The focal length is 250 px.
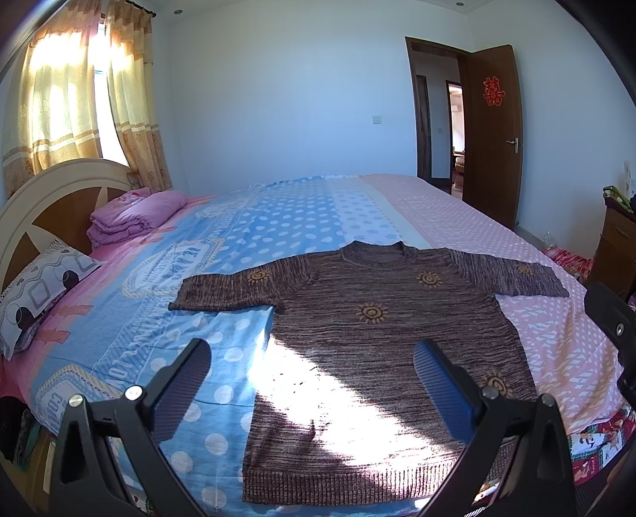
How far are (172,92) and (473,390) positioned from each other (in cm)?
298.5

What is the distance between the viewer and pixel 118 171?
1.154 metres

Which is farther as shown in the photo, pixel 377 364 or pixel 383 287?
pixel 383 287

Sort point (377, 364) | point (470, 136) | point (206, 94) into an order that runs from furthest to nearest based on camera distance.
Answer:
point (470, 136) > point (206, 94) > point (377, 364)

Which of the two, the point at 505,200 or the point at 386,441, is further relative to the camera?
the point at 505,200

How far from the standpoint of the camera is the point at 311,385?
0.938 ft

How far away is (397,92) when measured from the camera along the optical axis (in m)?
1.997

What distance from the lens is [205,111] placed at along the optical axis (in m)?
1.977

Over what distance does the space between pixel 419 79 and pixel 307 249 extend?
4.335 m

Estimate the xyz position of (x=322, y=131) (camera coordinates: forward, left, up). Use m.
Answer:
(2.187, -0.056, 1.247)

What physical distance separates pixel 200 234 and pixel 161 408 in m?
0.877

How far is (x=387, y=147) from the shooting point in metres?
2.274

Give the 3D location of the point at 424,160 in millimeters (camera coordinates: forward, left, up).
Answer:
(3784, -1879, 1739)

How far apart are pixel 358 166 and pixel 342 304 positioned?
7.284 ft

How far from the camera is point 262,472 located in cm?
19.1

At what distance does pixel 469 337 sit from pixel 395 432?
19.1cm

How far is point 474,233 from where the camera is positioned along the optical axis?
642mm

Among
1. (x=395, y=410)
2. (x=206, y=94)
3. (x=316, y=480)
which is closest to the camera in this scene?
(x=316, y=480)

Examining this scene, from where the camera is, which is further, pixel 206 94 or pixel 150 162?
pixel 206 94

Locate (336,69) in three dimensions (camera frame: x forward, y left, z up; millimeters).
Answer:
(1881, -193, 1874)

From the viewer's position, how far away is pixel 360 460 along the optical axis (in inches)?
7.81

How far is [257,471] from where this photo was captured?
0.192m

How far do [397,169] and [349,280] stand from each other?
2279 millimetres
